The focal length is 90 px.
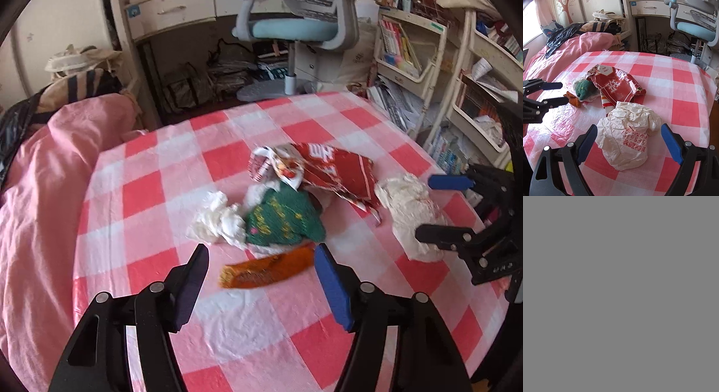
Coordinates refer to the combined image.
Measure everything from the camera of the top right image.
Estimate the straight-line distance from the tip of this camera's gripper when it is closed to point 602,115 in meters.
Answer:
0.050

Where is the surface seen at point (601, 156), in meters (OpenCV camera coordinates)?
(-0.028, 0.079, 0.106)

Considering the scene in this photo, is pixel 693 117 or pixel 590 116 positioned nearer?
pixel 693 117

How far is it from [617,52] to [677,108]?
0.857 feet

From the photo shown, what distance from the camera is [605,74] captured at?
0.172 m

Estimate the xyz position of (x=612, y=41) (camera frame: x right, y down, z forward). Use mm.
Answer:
(-57, -335, 477)

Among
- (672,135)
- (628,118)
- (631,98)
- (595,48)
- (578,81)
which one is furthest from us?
(595,48)

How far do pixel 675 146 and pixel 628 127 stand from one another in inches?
2.12

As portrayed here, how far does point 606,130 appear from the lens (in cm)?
10.8

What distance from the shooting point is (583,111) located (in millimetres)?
161

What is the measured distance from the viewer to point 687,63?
0.645ft

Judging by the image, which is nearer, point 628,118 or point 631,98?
point 628,118

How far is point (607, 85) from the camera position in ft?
0.525

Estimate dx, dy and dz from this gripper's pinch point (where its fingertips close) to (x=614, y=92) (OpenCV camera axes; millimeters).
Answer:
(-23, -50, 35)

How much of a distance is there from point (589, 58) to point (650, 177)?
14.68 inches

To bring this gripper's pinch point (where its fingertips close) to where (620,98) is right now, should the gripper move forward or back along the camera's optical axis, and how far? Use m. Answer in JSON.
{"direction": "forward", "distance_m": 0.027}

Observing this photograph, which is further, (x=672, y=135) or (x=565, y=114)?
(x=565, y=114)

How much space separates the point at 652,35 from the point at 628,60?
1.106 meters

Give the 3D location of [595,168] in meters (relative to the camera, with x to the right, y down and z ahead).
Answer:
(-0.038, 0.094, 0.095)

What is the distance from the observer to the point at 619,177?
3.29 inches

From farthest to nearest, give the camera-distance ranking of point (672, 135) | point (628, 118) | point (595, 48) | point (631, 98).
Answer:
point (595, 48) > point (631, 98) > point (628, 118) > point (672, 135)

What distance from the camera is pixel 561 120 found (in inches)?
6.28

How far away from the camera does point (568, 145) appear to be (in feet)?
0.215

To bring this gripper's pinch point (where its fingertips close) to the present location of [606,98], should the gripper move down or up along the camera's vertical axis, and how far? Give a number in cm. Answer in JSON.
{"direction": "up", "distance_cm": 4.1}

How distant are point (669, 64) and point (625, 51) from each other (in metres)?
0.153

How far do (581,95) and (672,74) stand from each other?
191 millimetres

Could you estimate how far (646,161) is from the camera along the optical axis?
0.298 feet
